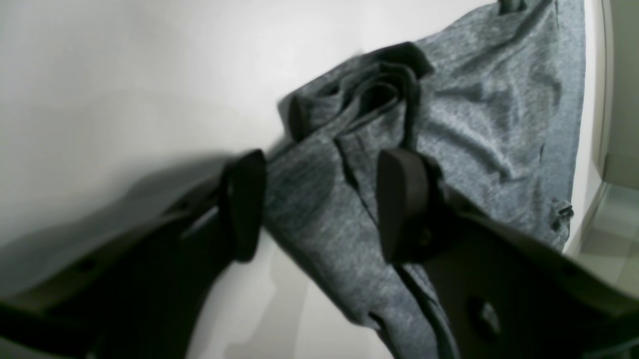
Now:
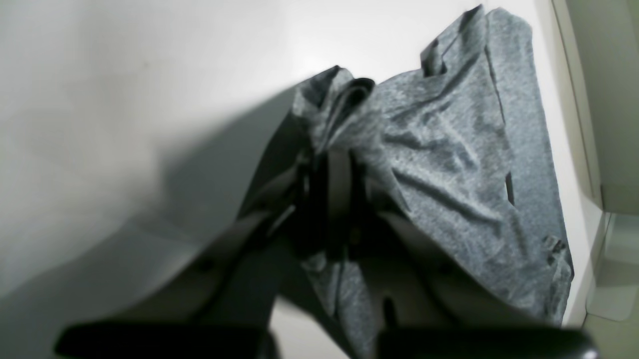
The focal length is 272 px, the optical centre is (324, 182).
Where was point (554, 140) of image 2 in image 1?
[585, 99]
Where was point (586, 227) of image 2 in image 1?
[586, 193]
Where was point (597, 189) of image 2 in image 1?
[603, 158]
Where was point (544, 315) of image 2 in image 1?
hidden
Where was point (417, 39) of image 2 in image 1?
out of view
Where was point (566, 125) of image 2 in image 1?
[598, 86]
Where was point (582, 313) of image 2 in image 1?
hidden
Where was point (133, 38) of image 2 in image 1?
out of view
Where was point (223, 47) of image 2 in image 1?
out of view
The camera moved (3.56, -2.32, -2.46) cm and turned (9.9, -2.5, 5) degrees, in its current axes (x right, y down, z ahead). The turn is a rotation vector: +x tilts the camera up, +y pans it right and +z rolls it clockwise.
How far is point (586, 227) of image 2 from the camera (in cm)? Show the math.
In image 1: (586, 193)
Lens distortion: small
Without the rotation = (586, 193) rotated by (-9.9, 2.5, -5) degrees = (616, 217)
Parallax in x = 616 - 586 = 30 px
Pixels from centre = 616 - 324 = 292 px
Depth = (focal length * move right - pixels from centre * move ahead) / parallax = (272 * 3.56 - 292 * (-2.46)) / 30 = (968.32 - (-718.32)) / 30 = 1686.64 / 30 = 56.2 cm
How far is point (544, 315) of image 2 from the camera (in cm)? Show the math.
In image 1: hidden, so can't triangulate
Depth ~ 42.2 cm
